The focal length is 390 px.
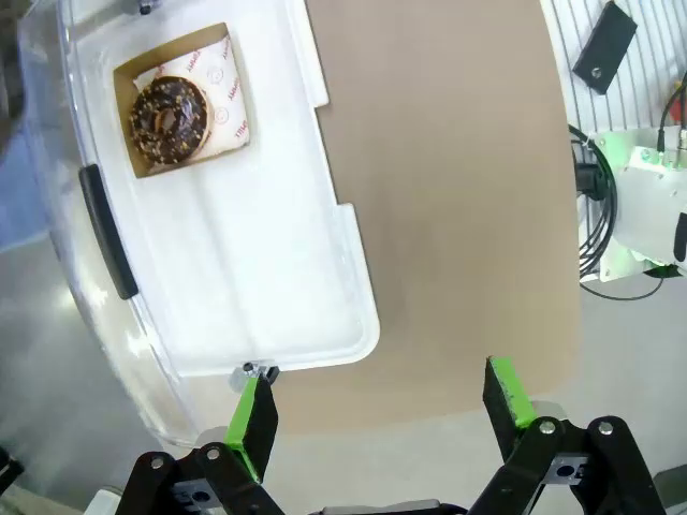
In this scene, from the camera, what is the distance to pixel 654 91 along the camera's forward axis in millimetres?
430

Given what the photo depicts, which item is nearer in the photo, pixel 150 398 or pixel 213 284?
pixel 150 398

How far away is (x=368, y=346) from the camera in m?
0.42

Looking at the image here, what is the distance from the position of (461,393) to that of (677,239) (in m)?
0.34

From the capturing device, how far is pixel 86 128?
380 mm

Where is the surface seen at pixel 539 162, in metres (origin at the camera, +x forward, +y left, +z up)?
(0.367, -0.208, 0.106)

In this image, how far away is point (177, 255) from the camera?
0.43 m

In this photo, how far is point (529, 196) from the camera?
0.38m

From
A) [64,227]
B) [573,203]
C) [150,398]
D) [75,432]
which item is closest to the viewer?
[64,227]

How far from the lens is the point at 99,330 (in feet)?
0.85

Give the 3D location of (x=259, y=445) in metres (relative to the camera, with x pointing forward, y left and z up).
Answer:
(0.111, 0.026, -0.058)

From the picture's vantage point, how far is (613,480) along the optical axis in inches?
2.63

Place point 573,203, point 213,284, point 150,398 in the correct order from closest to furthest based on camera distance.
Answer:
point 150,398 → point 573,203 → point 213,284

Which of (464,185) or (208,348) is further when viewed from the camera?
(208,348)

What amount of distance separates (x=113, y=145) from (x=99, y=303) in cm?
23.7

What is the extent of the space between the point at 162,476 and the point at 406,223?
35.2cm

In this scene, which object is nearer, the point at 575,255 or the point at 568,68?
the point at 575,255

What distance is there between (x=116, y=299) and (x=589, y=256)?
58.8 cm

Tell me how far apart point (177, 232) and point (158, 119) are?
13.2cm

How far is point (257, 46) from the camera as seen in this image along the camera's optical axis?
0.34 metres

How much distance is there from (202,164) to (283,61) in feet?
0.45

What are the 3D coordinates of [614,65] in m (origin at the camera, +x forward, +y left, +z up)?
(0.417, -0.398, 0.289)

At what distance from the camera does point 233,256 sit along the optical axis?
0.42m
